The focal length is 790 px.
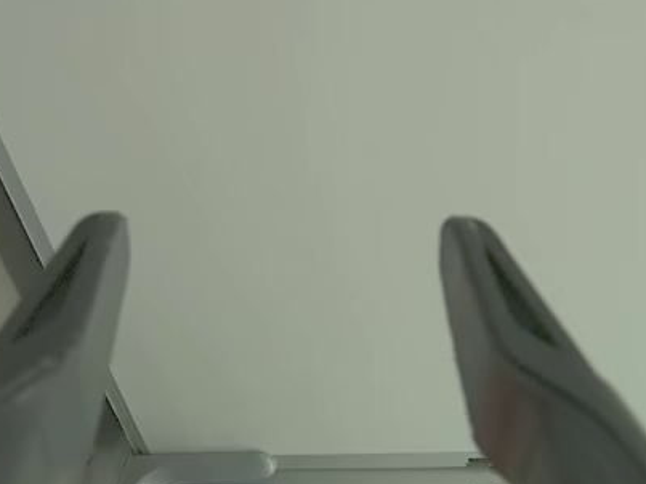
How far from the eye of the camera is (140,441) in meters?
0.945

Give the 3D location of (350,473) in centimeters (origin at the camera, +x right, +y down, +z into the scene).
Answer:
(3.3, 27.4, 94.3)

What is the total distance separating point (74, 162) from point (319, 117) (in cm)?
23.6

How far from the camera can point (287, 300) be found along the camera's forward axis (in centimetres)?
78.0

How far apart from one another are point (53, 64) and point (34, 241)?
0.203 metres

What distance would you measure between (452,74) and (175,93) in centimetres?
23.0

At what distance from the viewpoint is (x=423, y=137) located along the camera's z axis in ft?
2.141

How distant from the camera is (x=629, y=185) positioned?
25.77 inches

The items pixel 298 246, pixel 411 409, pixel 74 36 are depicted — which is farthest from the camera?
pixel 411 409

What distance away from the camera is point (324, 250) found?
73.7cm

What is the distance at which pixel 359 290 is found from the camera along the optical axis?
762 mm

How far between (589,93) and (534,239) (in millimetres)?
147

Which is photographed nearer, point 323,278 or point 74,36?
point 74,36

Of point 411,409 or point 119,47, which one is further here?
point 411,409

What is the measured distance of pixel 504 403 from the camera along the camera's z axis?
0.083 metres

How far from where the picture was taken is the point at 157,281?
2.569 feet

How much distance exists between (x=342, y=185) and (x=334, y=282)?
0.115 meters

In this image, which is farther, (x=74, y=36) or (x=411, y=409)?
(x=411, y=409)

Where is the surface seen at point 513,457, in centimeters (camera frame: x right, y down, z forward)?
(2.0, 2.2, 8.3)

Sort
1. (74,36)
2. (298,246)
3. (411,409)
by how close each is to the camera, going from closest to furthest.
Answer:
(74,36), (298,246), (411,409)

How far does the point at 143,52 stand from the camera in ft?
2.067

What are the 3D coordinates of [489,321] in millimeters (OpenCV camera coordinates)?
(18, 8, 86)
